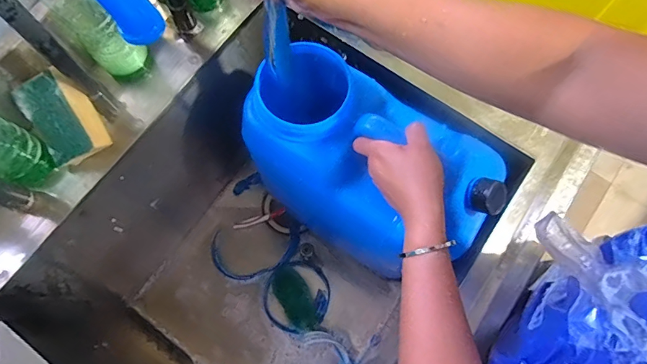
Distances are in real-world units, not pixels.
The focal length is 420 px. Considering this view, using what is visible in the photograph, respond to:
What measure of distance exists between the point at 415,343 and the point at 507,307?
0.542 ft

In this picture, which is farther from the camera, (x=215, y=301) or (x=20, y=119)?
(x=215, y=301)

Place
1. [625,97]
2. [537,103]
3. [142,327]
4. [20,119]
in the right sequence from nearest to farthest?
[625,97] < [537,103] < [20,119] < [142,327]

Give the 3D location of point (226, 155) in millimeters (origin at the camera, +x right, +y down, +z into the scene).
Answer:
(-200, -55, 854)

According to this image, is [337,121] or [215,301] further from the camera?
[215,301]

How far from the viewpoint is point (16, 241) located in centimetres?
65.1

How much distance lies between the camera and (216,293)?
807 mm

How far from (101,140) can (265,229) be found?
0.424m

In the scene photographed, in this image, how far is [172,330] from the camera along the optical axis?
785 millimetres

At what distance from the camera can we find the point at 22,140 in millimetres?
474

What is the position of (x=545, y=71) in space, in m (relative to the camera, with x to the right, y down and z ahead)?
(0.170, -0.085, 0.319)

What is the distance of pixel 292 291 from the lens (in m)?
0.810

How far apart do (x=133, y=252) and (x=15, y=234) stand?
22.5cm

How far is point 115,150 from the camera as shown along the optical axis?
544 mm

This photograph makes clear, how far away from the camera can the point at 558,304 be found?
351mm

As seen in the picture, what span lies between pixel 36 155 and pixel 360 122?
38.0 centimetres

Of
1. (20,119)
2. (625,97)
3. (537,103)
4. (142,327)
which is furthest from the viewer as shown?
(142,327)

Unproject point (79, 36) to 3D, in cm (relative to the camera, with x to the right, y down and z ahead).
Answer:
(-28.9, -17.3, 49.1)

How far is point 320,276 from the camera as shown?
0.824 meters

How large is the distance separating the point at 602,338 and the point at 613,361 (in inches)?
0.55

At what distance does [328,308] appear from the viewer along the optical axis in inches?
31.77

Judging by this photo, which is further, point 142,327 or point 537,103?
point 142,327

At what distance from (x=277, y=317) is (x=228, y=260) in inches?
5.93
